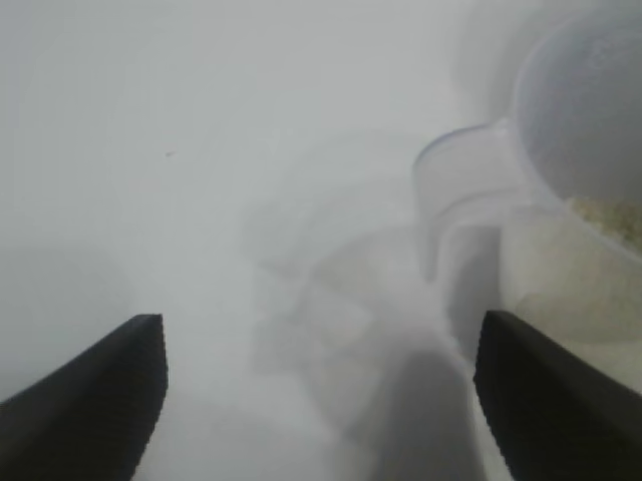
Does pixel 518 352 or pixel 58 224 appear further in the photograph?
pixel 58 224

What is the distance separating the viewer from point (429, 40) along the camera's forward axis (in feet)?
0.779

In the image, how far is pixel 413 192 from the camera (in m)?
0.192

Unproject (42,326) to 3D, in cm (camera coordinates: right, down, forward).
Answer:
(-10.2, 3.6, 18.8)

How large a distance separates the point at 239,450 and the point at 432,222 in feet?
0.318

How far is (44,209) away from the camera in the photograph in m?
0.221

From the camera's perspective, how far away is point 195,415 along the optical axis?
159 mm

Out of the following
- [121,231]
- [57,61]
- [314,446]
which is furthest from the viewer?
[57,61]

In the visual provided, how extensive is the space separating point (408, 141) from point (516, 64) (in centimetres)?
5.9

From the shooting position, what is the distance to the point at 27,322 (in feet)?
0.623

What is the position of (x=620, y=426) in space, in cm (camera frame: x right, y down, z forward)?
(4.1, 2.8, 7.4)

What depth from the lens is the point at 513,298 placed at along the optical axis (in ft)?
0.528

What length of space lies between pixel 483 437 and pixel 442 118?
4.78 inches

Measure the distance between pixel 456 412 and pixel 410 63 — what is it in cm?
15.1

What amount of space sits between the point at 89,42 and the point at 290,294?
0.676 feet

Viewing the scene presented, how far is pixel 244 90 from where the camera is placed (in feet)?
0.793

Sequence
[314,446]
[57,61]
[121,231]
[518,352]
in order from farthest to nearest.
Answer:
1. [57,61]
2. [121,231]
3. [314,446]
4. [518,352]

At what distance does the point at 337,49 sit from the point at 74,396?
0.203 metres

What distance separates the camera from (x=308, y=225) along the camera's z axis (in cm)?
19.2

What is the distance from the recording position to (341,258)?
0.597ft

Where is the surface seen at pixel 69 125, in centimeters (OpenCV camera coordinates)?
(-12.4, -4.9, 25.1)

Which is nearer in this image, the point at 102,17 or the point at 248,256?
the point at 248,256
